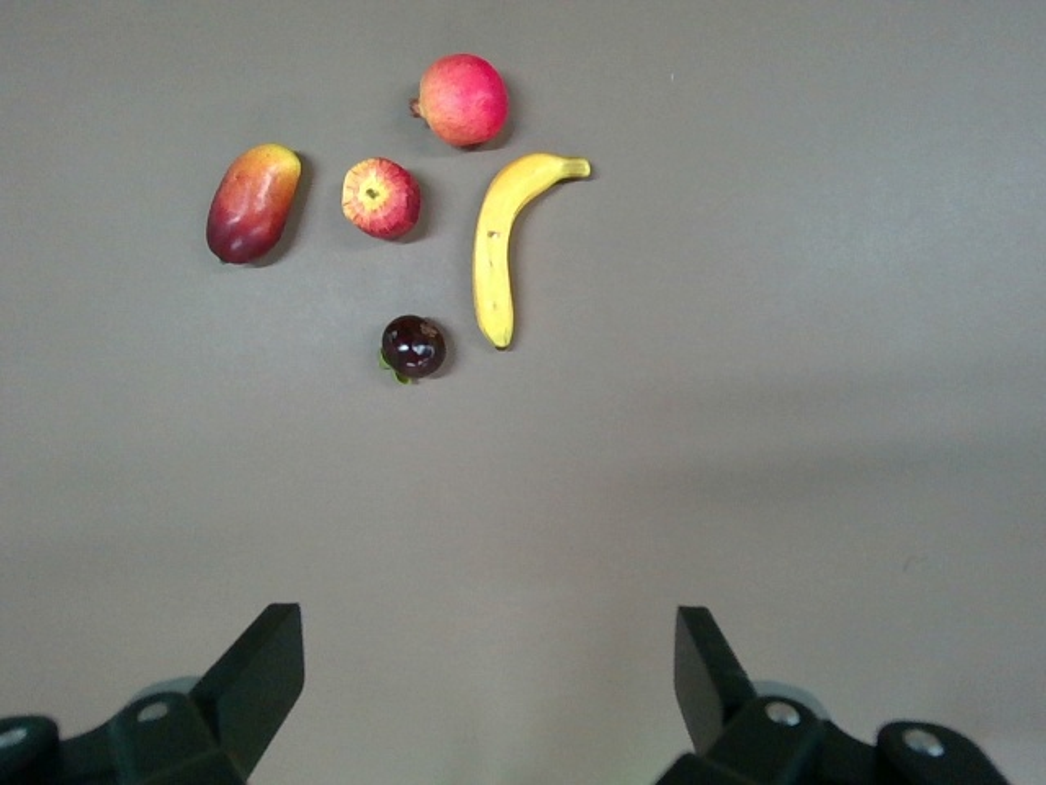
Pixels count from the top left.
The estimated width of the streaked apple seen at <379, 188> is 69 mm.
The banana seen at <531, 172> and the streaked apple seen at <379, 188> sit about 138 mm from each other.
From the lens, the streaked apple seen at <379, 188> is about 560 mm away.
